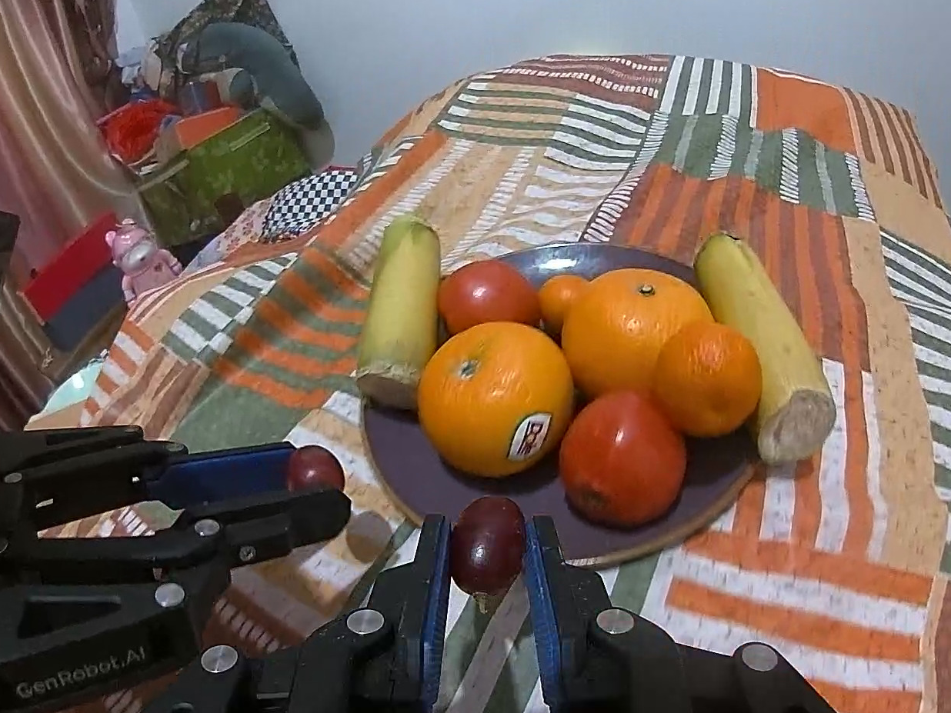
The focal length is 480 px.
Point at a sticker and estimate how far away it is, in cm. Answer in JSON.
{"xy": [532, 432], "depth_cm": 16.9}
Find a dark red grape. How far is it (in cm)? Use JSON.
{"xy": [314, 467], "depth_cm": 14.9}
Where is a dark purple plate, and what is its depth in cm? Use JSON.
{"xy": [421, 484], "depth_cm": 19.5}
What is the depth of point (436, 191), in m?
0.36
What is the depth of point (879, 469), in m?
0.15
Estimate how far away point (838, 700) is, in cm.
10.4
